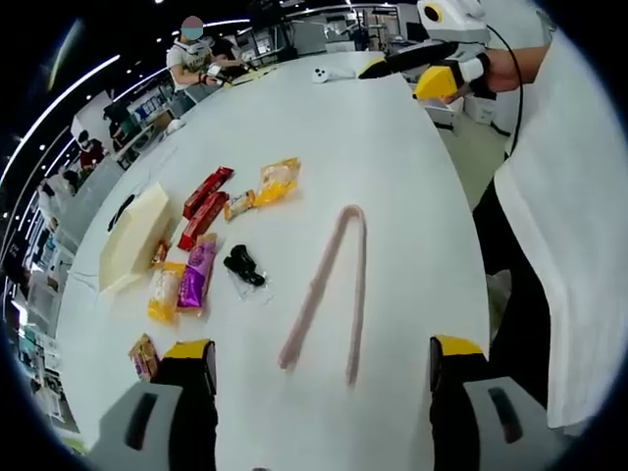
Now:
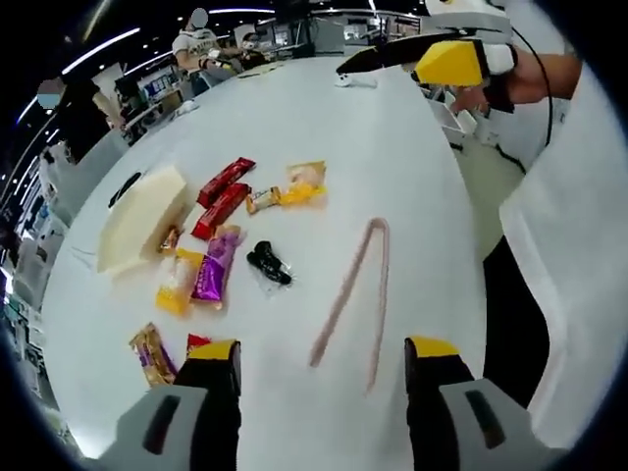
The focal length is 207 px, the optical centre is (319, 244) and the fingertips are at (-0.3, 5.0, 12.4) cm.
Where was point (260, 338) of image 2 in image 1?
[237, 340]
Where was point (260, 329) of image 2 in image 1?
[237, 331]
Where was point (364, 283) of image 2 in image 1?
[340, 274]
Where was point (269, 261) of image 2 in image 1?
[244, 264]
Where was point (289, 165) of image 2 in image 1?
[263, 166]
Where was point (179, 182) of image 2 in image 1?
[163, 198]
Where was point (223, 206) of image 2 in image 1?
[203, 216]
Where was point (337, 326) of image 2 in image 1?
[314, 321]
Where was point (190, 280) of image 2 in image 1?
[175, 289]
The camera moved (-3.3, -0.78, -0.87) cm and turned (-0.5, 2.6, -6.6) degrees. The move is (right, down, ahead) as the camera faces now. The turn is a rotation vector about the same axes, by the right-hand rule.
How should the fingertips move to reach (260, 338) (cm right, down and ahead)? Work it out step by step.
In image 1: (237, 340)
Lens distortion: too large to triangulate
Depth ≈ 15.3 cm
Right of the camera ≈ -4.8 cm
Down from the camera ≈ 7.7 cm
Offset = (right, down, depth) - fingertips = (-4.8, 7.7, 15.3) - (-0.3, 5.0, 12.4) = (-4.5, 2.7, 2.9) cm
Between the fingers? no
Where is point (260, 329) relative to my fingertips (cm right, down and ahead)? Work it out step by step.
In image 1: (237, 331)
Lens distortion: too large to triangulate
Depth ≈ 15.7 cm
Right of the camera ≈ -4.9 cm
Down from the camera ≈ 7.1 cm
Offset = (right, down, depth) - fingertips = (-4.9, 7.1, 15.7) - (-0.3, 5.0, 12.4) = (-4.6, 2.1, 3.3) cm
Between the fingers? no
